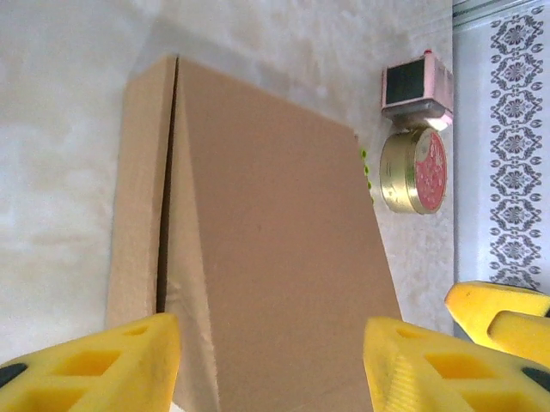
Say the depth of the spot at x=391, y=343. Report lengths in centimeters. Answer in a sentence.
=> Looking through the camera, the spot at x=391, y=343 is about 7.4 centimeters away.
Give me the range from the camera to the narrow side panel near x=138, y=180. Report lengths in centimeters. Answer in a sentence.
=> In camera coordinates, the narrow side panel near x=138, y=180 has a depth of 15.7 centimeters.
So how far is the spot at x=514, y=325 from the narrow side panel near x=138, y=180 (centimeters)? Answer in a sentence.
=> Taking depth into account, the spot at x=514, y=325 and the narrow side panel near x=138, y=180 are 18.6 centimeters apart.
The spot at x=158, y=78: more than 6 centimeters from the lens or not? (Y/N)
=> Y
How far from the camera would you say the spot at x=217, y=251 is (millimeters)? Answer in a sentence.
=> Relative to the camera, the spot at x=217, y=251 sits at a depth of 134 millimeters.
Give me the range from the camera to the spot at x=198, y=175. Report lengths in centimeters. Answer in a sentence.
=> The spot at x=198, y=175 sits 13.8 centimeters from the camera.
